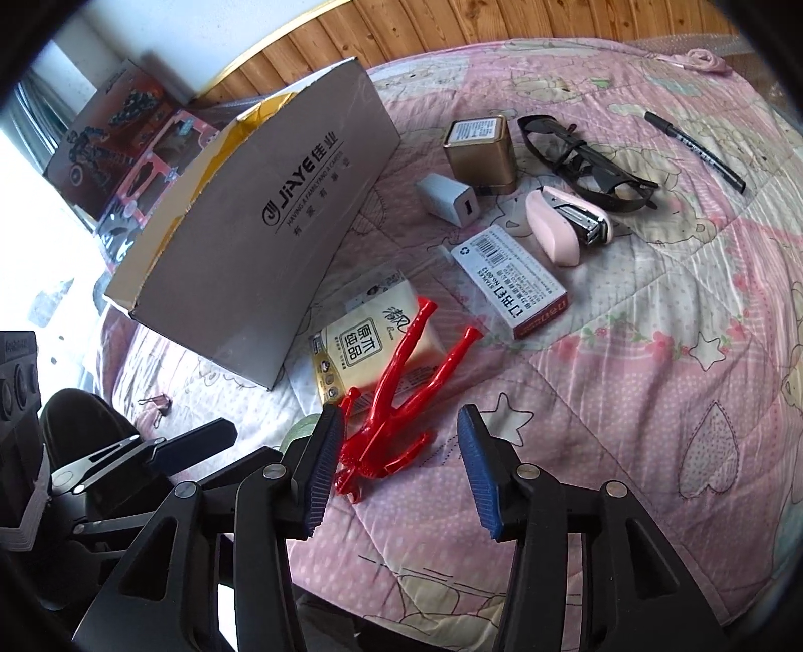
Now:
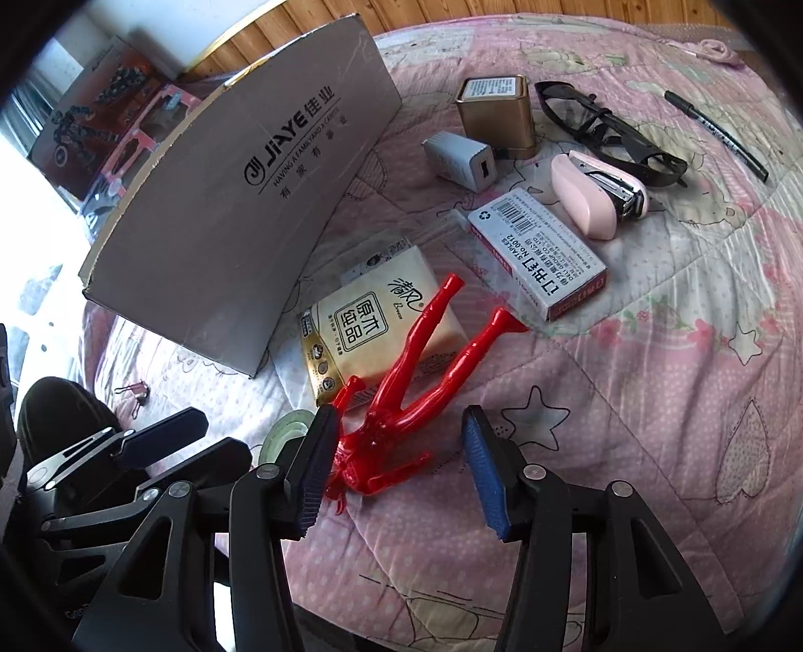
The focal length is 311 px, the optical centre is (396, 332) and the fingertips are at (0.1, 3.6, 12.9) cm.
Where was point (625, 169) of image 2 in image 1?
[591, 200]
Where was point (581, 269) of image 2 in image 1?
[543, 294]
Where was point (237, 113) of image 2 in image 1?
[254, 161]
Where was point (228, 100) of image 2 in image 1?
[246, 150]
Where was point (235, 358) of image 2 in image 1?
[255, 373]
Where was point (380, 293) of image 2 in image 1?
[376, 319]
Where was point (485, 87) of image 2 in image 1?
[469, 130]
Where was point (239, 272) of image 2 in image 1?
[259, 300]
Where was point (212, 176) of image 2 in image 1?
[235, 218]
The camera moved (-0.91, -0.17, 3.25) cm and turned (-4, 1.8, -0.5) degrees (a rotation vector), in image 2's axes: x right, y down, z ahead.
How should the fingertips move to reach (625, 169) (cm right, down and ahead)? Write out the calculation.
Same point in image 1: (591, 200)
Lens distortion: too large to triangulate
Depth: about 13.4 cm
Right of the camera: about 14.2 cm
Down from the camera: about -10.1 cm
From the fingertips = (right, down, depth) - fingertips = (14.2, -10.1, 13.4) - (0.1, 3.6, 12.9) = (14.1, -13.7, 0.5) cm
Would closing now pinch that exact spot? no
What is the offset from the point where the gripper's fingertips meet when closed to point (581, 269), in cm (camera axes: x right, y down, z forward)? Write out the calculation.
Same point in image 1: (543, 294)
Lens distortion: too large to triangulate
Depth: about 12.0 cm
Right of the camera: about 8.3 cm
Down from the camera: about -2.8 cm
From the fingertips = (right, down, depth) - fingertips = (8.3, -2.8, 12.0) - (0.1, 3.6, 12.9) = (8.2, -6.4, -0.9) cm
Would closing now pinch that exact spot? no
